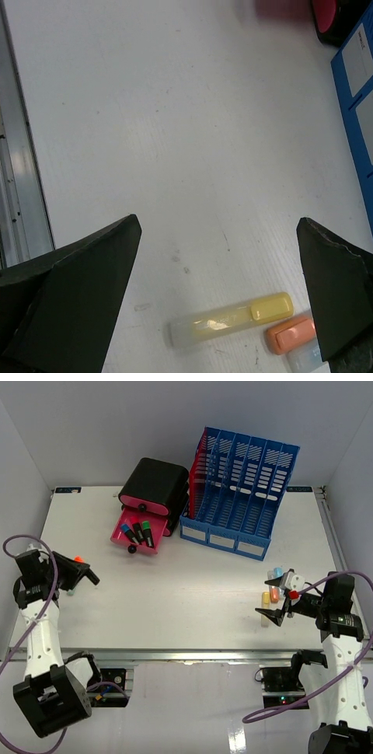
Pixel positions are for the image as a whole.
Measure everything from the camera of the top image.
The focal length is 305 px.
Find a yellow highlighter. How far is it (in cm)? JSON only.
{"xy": [231, 320], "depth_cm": 27.8}
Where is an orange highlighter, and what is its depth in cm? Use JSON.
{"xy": [291, 334], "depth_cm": 28.0}
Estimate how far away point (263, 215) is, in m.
0.34
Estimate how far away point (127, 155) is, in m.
0.33
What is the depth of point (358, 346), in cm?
8.2
